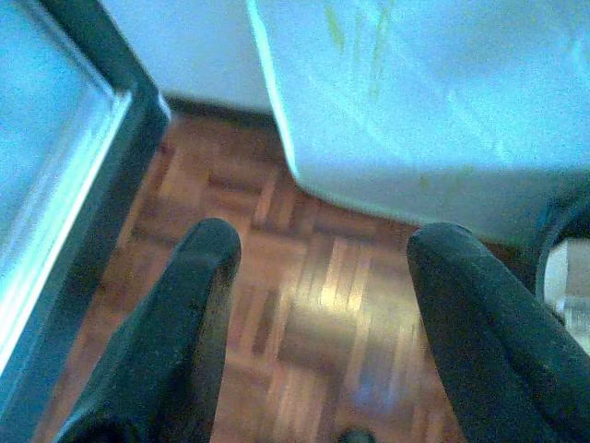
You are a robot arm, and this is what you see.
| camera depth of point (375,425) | 0.618 metres |
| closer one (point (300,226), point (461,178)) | point (461,178) |
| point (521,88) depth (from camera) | 0.354 metres |
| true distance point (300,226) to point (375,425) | 0.374 metres |
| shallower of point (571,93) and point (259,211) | point (571,93) |
